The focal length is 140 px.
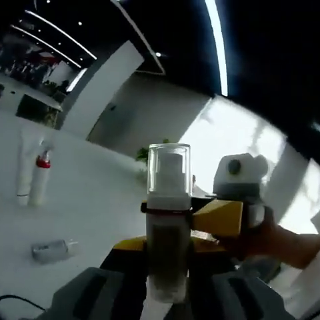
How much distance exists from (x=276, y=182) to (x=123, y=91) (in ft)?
12.819

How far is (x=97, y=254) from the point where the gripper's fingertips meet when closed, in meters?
0.271

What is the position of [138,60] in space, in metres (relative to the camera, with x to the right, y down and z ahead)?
(-0.484, -2.077, 2.401)

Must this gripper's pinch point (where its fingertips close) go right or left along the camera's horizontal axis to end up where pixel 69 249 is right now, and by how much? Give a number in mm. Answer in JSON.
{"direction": "left", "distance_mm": 208}

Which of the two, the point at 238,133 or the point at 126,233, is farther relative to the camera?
the point at 238,133

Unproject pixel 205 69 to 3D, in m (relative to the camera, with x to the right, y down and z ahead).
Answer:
(0.825, -1.770, 2.198)

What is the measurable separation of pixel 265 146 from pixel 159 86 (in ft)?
8.322

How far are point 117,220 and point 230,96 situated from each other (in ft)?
9.626

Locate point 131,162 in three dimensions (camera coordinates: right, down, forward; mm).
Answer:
(-304, 23, 1500)

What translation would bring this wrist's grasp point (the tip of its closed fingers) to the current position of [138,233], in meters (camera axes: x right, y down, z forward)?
(-0.087, 0.196, 0.335)

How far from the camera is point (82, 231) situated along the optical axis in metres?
0.305

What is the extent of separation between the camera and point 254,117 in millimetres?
2128

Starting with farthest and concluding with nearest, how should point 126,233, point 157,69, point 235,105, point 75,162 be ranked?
point 157,69 > point 235,105 > point 75,162 > point 126,233

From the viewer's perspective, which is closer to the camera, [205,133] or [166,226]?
[166,226]

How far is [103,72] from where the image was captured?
2059 mm

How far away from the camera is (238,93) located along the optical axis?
2.201 meters

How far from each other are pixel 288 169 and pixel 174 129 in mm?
2231

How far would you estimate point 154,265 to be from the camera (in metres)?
0.079

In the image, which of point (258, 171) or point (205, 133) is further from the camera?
point (205, 133)

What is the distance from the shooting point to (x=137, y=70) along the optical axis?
10.471 ft

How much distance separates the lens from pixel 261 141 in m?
1.990

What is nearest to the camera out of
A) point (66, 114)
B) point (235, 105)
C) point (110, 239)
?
point (110, 239)

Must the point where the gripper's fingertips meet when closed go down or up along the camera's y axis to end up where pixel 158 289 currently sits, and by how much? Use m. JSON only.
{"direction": "down", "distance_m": 0.036}

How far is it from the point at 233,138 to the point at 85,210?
244.0cm

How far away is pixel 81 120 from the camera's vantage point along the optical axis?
227.1 cm

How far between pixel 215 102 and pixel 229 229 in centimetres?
288.7

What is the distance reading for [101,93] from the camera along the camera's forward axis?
2.297 meters
